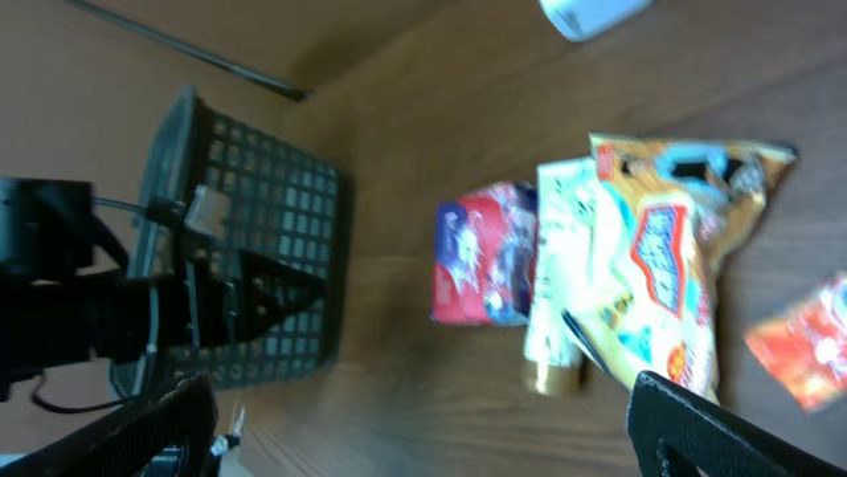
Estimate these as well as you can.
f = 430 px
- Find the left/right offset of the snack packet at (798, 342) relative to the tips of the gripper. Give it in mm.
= 231 right
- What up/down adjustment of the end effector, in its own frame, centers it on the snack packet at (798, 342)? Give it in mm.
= 96 down
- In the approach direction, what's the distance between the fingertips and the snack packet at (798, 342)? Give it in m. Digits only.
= 0.140
